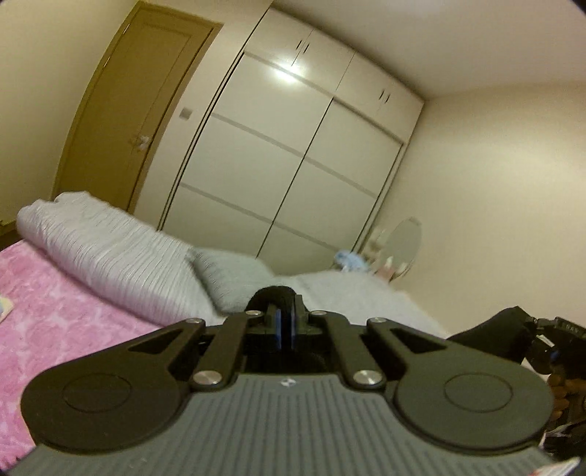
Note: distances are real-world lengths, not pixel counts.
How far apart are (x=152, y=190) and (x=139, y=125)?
1.825 feet

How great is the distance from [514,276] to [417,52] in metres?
1.944

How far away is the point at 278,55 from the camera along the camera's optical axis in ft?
6.589

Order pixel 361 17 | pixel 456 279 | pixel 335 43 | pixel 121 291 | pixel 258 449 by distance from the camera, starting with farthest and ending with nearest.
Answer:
1. pixel 335 43
2. pixel 361 17
3. pixel 456 279
4. pixel 121 291
5. pixel 258 449

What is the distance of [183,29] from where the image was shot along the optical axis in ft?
5.652

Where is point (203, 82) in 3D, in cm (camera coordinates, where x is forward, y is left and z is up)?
(191.5, 68.6, 124.1)

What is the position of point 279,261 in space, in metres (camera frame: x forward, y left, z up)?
(2.504, 0.075, -0.244)

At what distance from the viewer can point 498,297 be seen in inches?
45.31

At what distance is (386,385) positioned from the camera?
0.188 ft

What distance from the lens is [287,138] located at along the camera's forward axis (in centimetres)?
223.6

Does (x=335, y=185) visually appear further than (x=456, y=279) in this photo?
Yes

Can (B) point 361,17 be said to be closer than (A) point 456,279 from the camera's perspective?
No

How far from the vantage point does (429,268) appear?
1.733 metres

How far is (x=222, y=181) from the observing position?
2.188 meters

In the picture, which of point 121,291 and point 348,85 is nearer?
point 121,291

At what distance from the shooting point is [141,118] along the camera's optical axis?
6.010 ft

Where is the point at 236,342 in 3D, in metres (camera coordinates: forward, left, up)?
(0.080, 0.016, -0.033)

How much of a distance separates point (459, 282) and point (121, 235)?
1.867 metres

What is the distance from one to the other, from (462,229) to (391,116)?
1410 millimetres

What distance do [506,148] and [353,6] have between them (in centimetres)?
159.9

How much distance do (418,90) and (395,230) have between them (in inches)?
60.32

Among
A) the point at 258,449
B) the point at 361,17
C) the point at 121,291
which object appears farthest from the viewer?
the point at 361,17

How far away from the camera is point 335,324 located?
3.68 inches
